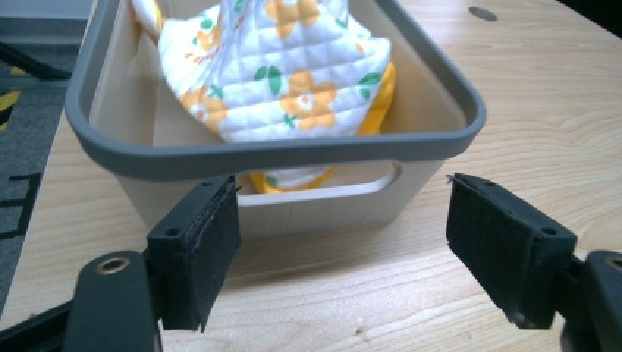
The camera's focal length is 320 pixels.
- Which object lies further away from the lens, the spot at 187,74 or the spot at 9,176?
= spot at 9,176
- Which object lies further away from the lens, the spot at 358,68 or the spot at 423,37?
= spot at 423,37
- Which object lies further away from the lens, the spot at 115,204 or the spot at 357,194?
= spot at 115,204
- Check whether the distance from the camera to the spot at 188,55 exceeds 40 centimeters. Reply YES or NO.
= NO
- How far is the spot at 423,37 away from the spot at 357,194? I need it in centimetres. Digits only.
= 12.2
